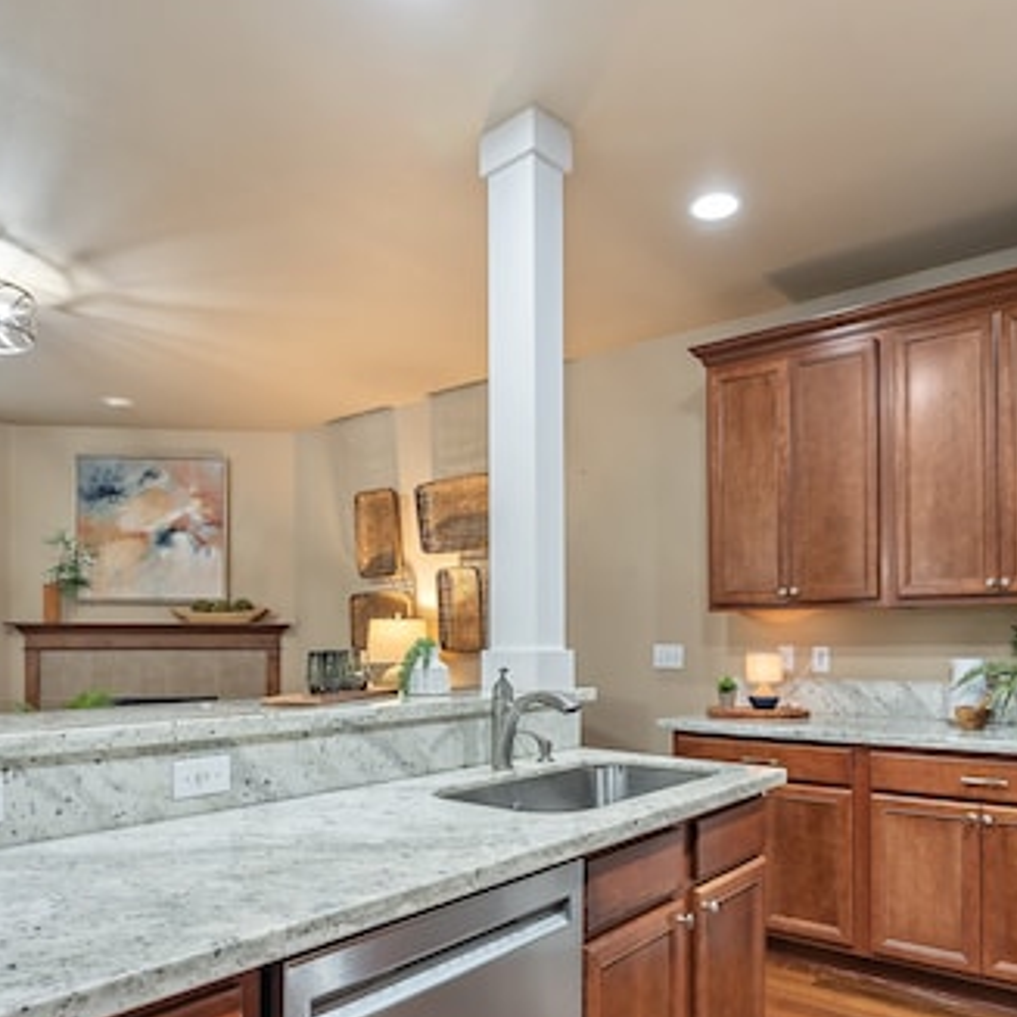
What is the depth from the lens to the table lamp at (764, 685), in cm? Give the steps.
Opposite edges: (764, 651), (764, 711)
Real span parallel to the image plane ~ 25.1 cm
Span in pixels = 711 - 651 = 60 px
Focal length ~ 890 px
Depth = focal length * real span / span in pixels = 890 * 25.1 / 60 = 372.3 cm
